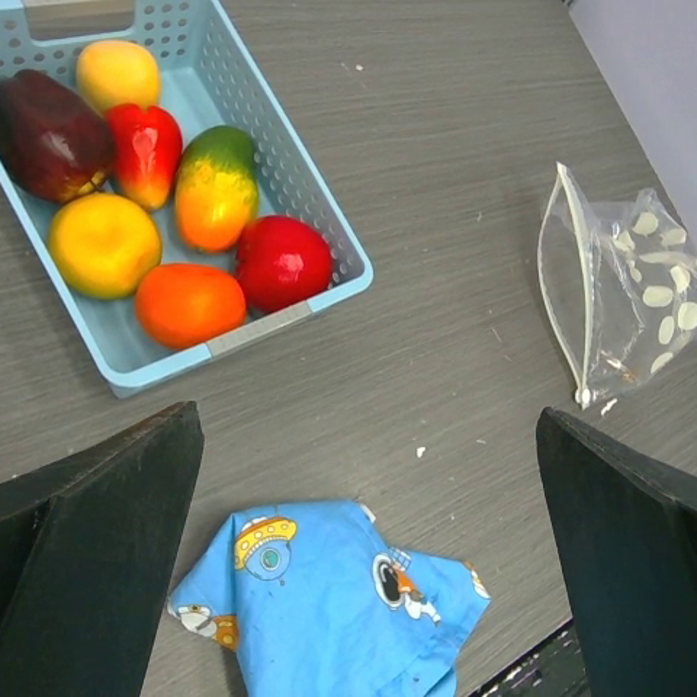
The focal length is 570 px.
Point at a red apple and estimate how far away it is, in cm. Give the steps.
Location: (283, 257)
Opposite edges: (239, 278), (323, 240)
Span in pixels = √((323 - 239)² + (278 - 240)²) = 92 px
Physical span ≈ 7.2 cm
Distance from the camera = focal length · physical span / span in pixels = 570 · 7.2 / 92 = 44.6 cm
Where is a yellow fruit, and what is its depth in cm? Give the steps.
Location: (103, 240)
Opposite edges: (80, 198), (131, 293)
Span in pixels = √((131 - 80)² + (293 - 198)²) = 108 px
Physical span ≈ 7.4 cm
Distance from the camera = focal length · physical span / span in pixels = 570 · 7.4 / 108 = 39.1 cm
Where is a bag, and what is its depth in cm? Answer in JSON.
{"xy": [642, 298], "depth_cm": 57.6}
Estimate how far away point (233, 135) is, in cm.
47.0
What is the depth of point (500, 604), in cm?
48.8
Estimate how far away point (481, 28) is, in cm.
73.3
